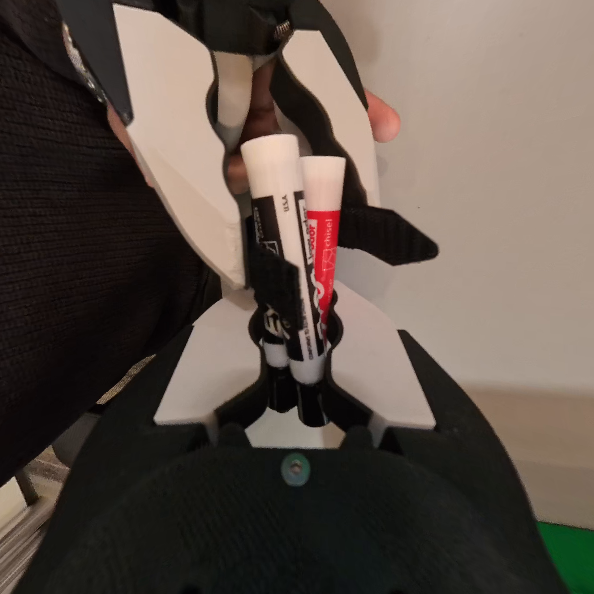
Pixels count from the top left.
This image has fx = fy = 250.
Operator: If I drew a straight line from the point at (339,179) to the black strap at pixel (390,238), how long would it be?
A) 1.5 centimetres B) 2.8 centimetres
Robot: B)
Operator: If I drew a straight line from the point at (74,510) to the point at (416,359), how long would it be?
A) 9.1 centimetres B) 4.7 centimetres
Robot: A)
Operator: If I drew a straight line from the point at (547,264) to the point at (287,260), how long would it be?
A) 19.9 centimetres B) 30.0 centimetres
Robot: A)
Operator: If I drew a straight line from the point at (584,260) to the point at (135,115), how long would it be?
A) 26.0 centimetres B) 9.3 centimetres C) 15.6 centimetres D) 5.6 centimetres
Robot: A)
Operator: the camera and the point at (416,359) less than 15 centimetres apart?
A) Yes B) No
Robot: A)
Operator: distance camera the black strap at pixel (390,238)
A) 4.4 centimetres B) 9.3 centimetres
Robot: B)
